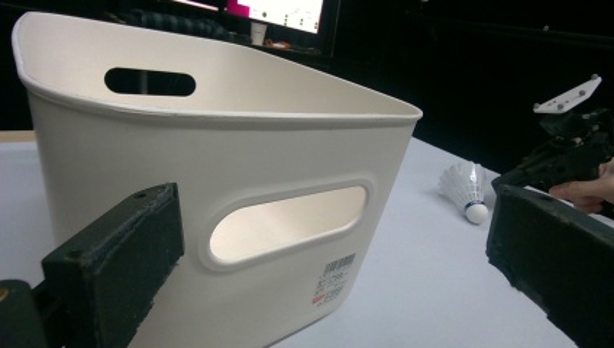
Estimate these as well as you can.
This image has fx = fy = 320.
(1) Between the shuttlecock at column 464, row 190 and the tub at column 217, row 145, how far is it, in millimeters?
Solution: roughly 399 millimeters
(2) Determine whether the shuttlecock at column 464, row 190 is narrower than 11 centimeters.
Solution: yes
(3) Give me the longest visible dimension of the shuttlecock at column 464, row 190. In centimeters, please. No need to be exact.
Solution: roughly 8 centimeters
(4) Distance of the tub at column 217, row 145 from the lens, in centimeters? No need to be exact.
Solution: roughly 10 centimeters
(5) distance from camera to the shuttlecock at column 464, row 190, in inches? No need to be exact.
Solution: roughly 17 inches
